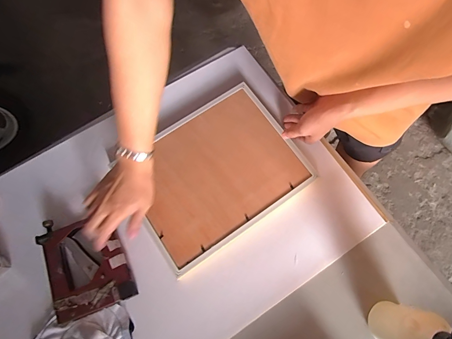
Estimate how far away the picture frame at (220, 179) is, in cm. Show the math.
Edge pixels: (147, 221), (279, 125)
Real size ≈ 32.1 cm
Size in pixels = sqrt((279 - 147)^2 + (221 - 125)^2) = 163 px
Focal length ≈ 290 px
Distance from the camera = focal length * real size / size in pixels = 290 * 32.1 / 163 = 57.1 cm
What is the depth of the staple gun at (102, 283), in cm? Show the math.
Edge pixels: (49, 220), (76, 320)
Real size ≈ 18.3 cm
Size in pixels = sqrt((76 - 49)^2 + (320 - 220)^2) = 104 px
Distance from the camera = focal length * real size / size in pixels = 290 * 18.3 / 104 = 51.0 cm
